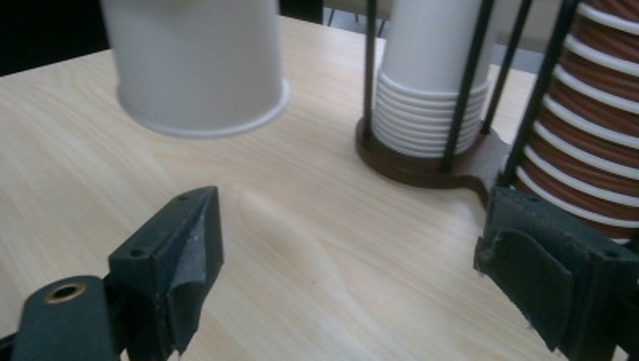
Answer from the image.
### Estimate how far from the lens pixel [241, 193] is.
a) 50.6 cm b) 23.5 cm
b

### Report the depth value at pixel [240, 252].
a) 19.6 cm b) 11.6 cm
a

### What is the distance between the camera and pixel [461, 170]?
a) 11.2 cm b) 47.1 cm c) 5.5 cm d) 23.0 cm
d

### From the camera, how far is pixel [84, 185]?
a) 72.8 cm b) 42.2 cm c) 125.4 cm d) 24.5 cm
d

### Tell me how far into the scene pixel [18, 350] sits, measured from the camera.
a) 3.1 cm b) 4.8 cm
b

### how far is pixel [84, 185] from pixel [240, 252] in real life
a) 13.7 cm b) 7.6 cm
a

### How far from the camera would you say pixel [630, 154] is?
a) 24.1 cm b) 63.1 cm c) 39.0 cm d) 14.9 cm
d

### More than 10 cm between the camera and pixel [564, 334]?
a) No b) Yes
a

